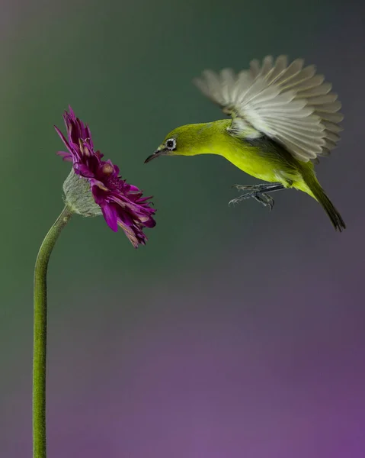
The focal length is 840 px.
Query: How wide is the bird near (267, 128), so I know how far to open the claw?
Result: 7.6 cm.
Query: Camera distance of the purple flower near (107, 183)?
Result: 38.8 cm.
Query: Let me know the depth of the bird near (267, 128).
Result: 44.3 cm.
